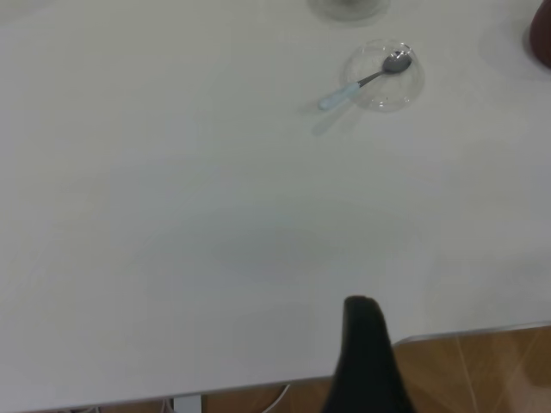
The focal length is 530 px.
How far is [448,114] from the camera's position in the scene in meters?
0.556

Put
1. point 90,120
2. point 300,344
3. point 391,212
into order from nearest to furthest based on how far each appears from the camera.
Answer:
1. point 300,344
2. point 391,212
3. point 90,120

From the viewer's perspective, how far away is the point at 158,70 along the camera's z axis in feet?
1.934

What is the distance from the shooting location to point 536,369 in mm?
1329

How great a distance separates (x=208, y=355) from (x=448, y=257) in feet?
0.767

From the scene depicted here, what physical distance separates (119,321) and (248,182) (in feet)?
0.582

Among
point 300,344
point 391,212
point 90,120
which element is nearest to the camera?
point 300,344

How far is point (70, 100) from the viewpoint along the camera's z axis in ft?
1.881

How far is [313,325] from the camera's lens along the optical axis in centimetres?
46.4

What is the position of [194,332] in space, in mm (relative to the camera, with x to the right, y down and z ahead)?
(-76, 105, 464)

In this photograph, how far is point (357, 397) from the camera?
8.6cm

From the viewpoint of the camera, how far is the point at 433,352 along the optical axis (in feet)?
4.420

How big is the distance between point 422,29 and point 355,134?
0.164 m

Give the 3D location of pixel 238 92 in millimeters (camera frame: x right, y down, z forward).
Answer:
(-46, -131, 575)

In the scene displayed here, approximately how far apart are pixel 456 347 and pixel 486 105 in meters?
0.943

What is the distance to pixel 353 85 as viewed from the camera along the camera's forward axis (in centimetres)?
56.8

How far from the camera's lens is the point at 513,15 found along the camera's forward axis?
24.08 inches

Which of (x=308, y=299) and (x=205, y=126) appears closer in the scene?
(x=308, y=299)

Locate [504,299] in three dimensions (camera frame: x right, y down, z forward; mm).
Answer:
(197, 77, 470)

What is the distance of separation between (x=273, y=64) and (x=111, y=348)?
0.342m

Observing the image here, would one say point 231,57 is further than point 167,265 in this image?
Yes

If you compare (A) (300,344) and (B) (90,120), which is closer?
(A) (300,344)

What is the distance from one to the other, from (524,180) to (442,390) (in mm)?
930
